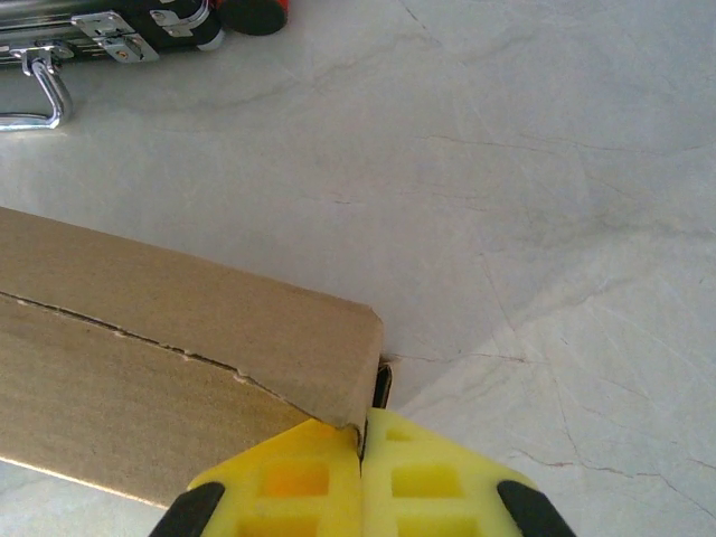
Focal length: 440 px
Query: For this image, determine the depth of the surface at (142, 36).
Result: Looks like 238 mm.
Query: Depth estimate for the surface at (411, 34), please.
Result: Estimated at 249 mm.
Query: Of the surface at (238, 126) and the surface at (705, 255), which lies nearer to the camera?
Result: Going with the surface at (705, 255).
Query: distance camera the surface at (581, 273)
Result: Around 224 mm.
